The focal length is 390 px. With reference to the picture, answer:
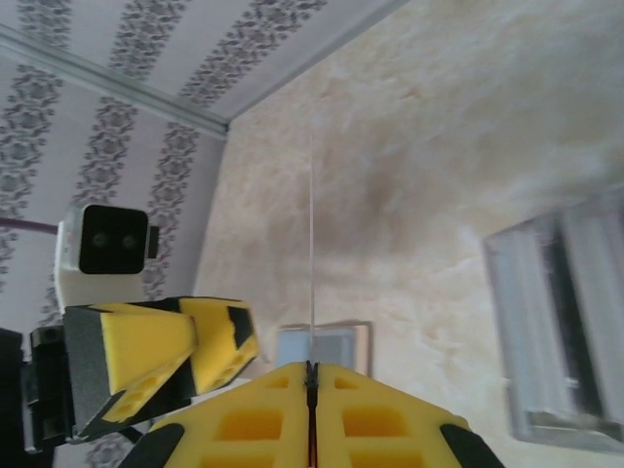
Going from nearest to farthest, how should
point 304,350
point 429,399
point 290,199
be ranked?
point 429,399
point 304,350
point 290,199

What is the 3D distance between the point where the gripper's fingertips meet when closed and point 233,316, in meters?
0.122

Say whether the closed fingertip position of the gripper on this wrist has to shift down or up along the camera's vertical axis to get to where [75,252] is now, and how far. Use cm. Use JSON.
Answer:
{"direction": "up", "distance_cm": 2.7}

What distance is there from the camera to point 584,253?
153 millimetres

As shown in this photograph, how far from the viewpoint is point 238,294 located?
0.577 metres

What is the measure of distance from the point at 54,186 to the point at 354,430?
812mm

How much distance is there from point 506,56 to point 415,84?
9.0 cm

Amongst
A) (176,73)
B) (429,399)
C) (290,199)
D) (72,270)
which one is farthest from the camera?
(176,73)

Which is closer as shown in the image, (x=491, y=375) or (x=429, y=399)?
(x=491, y=375)

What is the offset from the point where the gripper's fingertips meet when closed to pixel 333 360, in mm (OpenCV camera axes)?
(19, 75, 253)

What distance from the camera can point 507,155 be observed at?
0.873 feet

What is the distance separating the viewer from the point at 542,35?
26.4 centimetres

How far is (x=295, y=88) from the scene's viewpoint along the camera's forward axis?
575 mm

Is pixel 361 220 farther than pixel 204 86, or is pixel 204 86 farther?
pixel 204 86

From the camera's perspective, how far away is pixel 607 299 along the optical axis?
0.470 feet

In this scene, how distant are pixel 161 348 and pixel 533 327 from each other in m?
0.166

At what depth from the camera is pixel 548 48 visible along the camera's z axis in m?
0.258

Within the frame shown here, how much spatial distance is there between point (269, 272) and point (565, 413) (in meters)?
0.390

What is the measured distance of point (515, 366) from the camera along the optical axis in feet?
0.573

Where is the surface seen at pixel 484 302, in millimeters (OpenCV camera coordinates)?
(115, 43, 256)

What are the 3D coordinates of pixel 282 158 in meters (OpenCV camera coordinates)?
(-0.043, -0.116, 0.559)

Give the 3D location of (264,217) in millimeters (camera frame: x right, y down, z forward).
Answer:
(-69, -30, 560)

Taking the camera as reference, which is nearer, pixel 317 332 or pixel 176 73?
pixel 317 332

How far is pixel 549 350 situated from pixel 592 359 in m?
0.023

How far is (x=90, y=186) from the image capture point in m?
0.741

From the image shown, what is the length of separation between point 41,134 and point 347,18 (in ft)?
1.936

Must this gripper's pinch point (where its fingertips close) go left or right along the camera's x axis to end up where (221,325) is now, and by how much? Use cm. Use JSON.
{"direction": "left", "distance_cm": 5.0}
